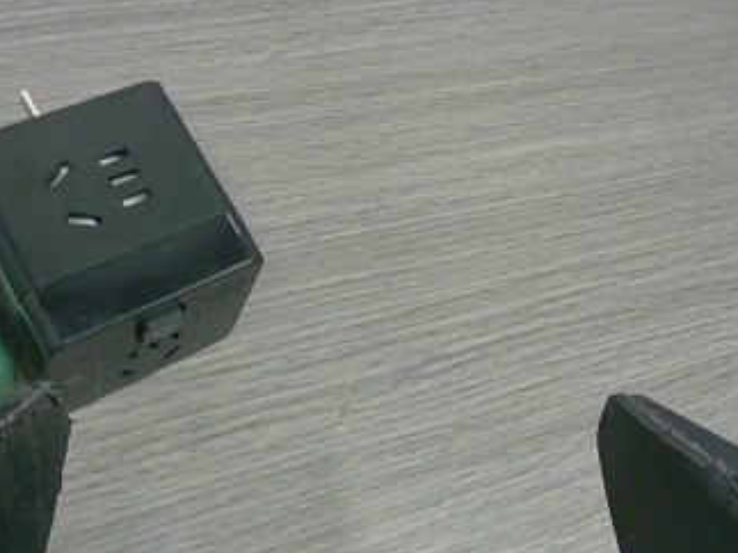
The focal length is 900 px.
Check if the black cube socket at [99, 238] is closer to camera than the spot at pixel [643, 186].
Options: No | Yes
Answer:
Yes
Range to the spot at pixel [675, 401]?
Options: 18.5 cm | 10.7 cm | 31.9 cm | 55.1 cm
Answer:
31.9 cm
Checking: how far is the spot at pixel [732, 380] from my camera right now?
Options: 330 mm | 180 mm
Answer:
330 mm
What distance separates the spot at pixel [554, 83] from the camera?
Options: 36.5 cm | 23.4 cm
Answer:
36.5 cm
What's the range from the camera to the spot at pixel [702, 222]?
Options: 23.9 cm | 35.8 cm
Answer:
35.8 cm
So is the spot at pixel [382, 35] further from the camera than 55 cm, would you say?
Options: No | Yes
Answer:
No
